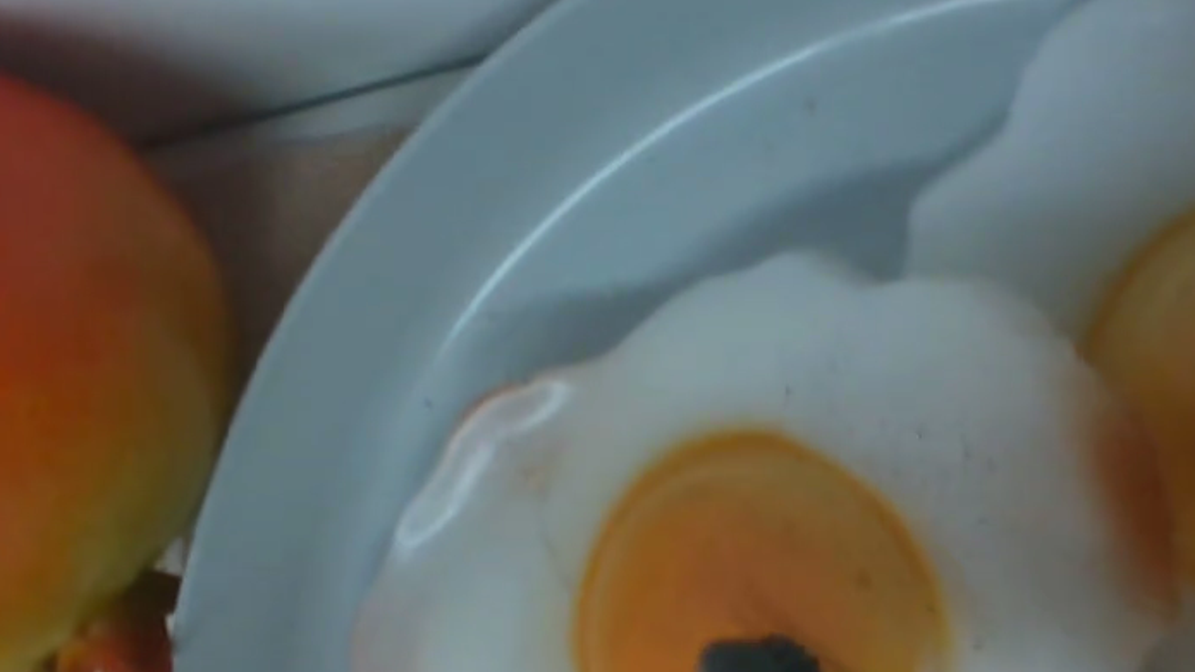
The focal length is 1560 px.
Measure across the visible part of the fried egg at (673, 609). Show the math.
Actual size ≈ 8.9 cm
Opposite edges: (357, 620), (1171, 593)
Size in the image = √((1171 − 357)² + (620 − 593)²) = 814 px
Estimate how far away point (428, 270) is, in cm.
17.8
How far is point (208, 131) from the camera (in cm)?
21.8
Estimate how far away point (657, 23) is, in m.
0.160
